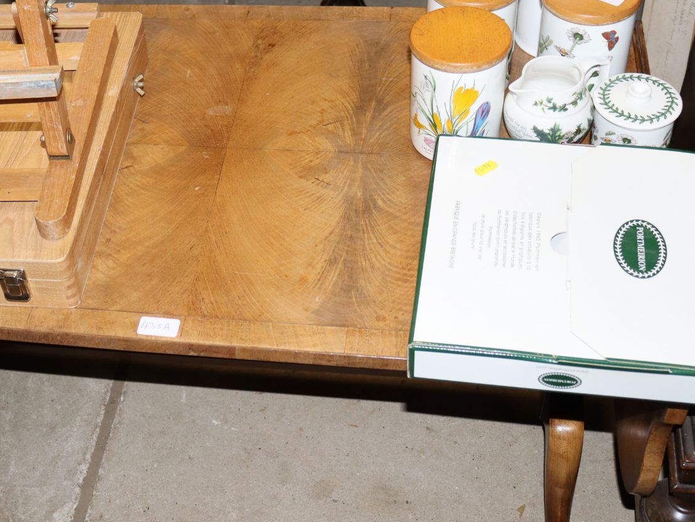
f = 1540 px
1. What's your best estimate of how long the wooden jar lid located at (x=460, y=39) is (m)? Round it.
It comes to about 0.1m.
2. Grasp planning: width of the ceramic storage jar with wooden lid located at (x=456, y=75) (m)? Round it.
About 0.1m across.
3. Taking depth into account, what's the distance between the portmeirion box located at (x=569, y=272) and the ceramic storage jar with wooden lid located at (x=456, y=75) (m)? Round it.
My estimate is 0.2m.
